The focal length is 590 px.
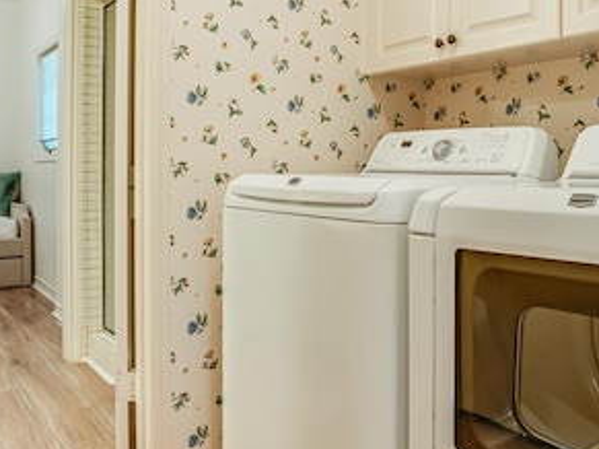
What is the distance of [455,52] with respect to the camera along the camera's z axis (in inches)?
67.4

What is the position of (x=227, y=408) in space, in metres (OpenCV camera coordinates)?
(-0.18, 0.50, 1.71)

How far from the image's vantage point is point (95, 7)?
3.18 meters

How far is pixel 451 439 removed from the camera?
1.09 meters

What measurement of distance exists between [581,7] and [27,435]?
92.5 inches

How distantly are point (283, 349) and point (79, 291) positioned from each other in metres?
2.00

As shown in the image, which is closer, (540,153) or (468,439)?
(468,439)

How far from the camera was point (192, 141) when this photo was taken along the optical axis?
69.4 inches

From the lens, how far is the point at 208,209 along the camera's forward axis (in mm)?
1810

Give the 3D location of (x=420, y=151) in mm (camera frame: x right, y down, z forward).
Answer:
(385, -230, 1786)

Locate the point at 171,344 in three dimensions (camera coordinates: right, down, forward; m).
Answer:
(-0.35, 0.34, 1.79)

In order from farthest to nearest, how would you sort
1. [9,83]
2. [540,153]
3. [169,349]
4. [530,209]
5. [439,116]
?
[9,83]
[439,116]
[169,349]
[540,153]
[530,209]

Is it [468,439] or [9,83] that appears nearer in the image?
[468,439]

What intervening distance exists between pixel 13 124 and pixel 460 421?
5978 mm

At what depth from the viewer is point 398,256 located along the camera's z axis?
46.1 inches

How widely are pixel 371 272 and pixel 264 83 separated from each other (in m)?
0.89

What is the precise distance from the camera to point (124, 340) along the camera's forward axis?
186 centimetres

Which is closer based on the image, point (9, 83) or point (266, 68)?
point (266, 68)

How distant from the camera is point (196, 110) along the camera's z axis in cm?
176

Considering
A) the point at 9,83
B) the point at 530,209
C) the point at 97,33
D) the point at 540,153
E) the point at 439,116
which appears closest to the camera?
the point at 530,209

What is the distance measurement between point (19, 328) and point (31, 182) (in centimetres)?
186

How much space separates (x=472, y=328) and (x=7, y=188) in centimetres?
531

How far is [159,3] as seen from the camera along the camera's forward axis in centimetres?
168
